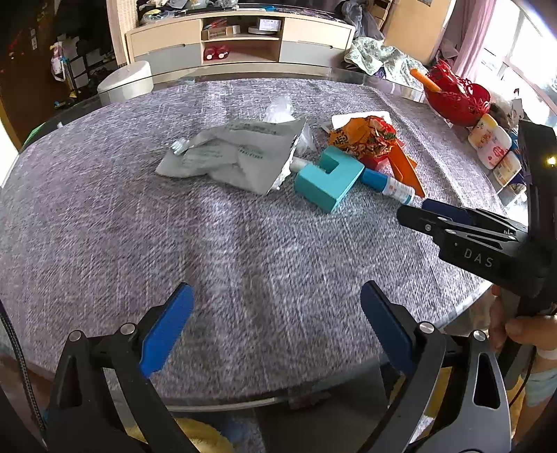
Query: Which would the camera see as farther away: the spot at x=429, y=307 or the spot at x=392, y=221?
Result: the spot at x=392, y=221
Query: Report the depth value at the spot at x=136, y=309. [cm] No need to be exact.
Result: around 12 centimeters
Query: Of the spot at x=169, y=149 and the spot at x=198, y=167, which lies nearer to the camera?
Result: the spot at x=198, y=167
Query: Camera distance of the spot at x=297, y=179? [cm] No need to be exact.
Result: around 17 centimeters
Query: In the actual world, the spot at x=169, y=149 is how far from the spot at x=429, y=307? [cm] No need to be exact.
Result: around 29 centimeters
Query: How far back from the lens is the spot at x=187, y=114? [cm] No need to be exact.
Result: around 23 centimeters
Query: how far between the spot at x=136, y=309 and the spot at x=392, y=221
[cm] No need to be exact.
Result: around 22 centimeters
